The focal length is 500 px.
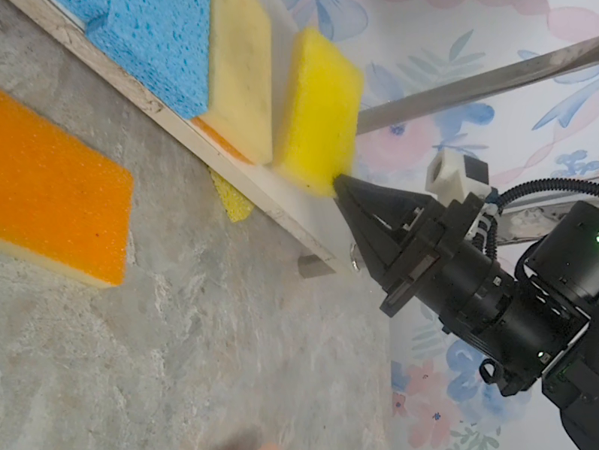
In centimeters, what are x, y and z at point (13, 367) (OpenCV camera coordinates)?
(-14.6, 6.9, 25.1)

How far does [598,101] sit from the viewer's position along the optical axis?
735 millimetres

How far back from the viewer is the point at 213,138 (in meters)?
0.34

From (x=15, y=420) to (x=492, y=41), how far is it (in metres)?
0.64

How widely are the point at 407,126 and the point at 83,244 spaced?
0.60 m

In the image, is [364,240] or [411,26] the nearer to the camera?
[364,240]

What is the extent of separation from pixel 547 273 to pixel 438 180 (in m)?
0.12

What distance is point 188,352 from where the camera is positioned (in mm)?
374

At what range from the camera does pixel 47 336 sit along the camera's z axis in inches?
10.72

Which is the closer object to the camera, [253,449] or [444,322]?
[444,322]

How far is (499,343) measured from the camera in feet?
1.23

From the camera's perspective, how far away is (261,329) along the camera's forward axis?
0.48 meters

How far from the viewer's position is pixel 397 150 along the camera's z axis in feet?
2.74

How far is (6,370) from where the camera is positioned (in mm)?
248

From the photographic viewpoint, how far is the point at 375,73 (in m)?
0.70

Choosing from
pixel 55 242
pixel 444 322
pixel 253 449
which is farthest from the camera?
pixel 253 449

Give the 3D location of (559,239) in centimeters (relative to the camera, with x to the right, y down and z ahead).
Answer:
(18.8, 1.2, 36.7)

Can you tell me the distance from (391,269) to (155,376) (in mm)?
187

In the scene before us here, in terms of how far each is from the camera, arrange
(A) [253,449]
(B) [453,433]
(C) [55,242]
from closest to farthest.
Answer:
(C) [55,242] → (A) [253,449] → (B) [453,433]

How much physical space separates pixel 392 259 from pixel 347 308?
0.32 m

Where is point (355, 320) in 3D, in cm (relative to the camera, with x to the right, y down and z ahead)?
(8.0, 13.2, 71.6)

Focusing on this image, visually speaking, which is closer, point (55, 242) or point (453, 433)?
point (55, 242)
